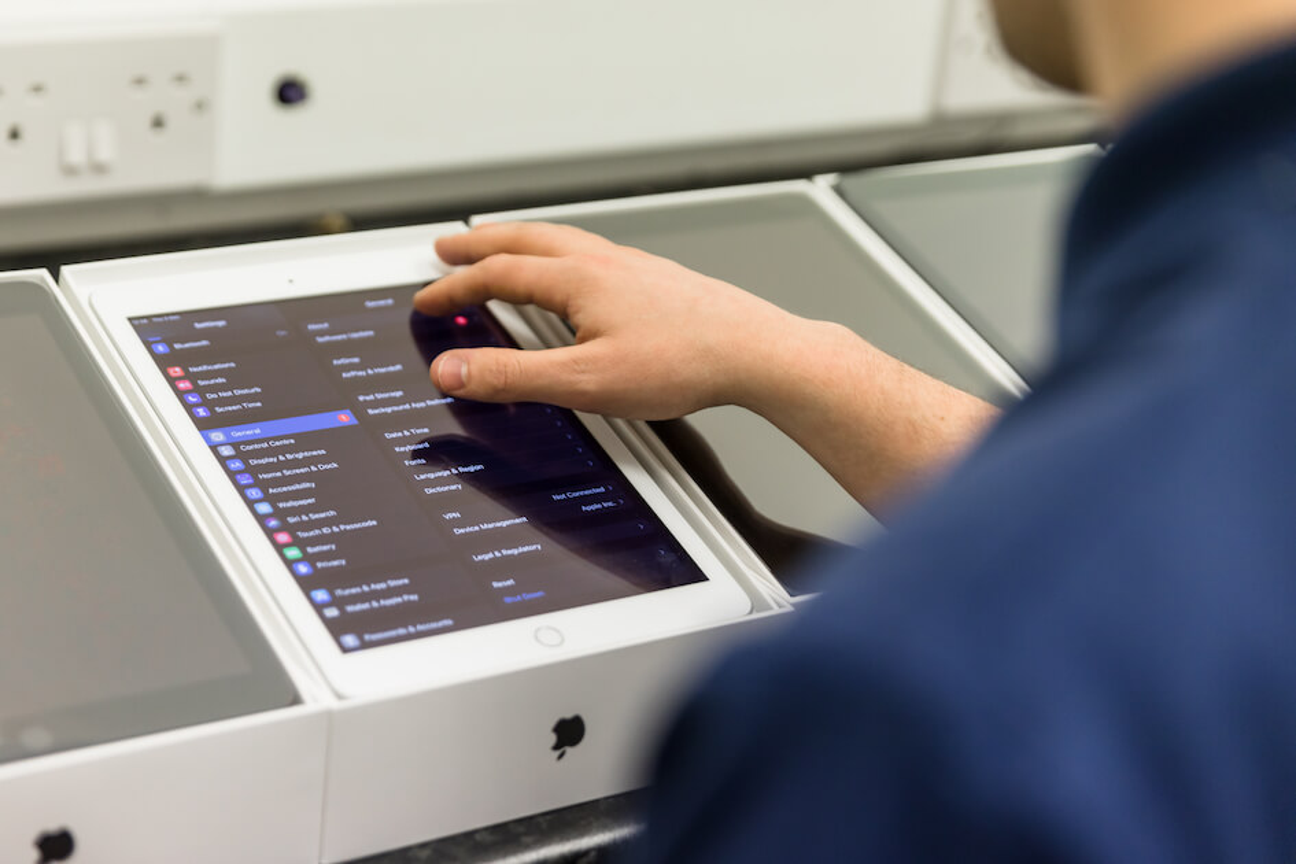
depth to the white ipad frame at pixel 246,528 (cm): 91.5
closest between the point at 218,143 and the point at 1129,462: point at 1129,462
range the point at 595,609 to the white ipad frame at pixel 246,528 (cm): 13.5
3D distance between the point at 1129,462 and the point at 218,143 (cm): 65.0
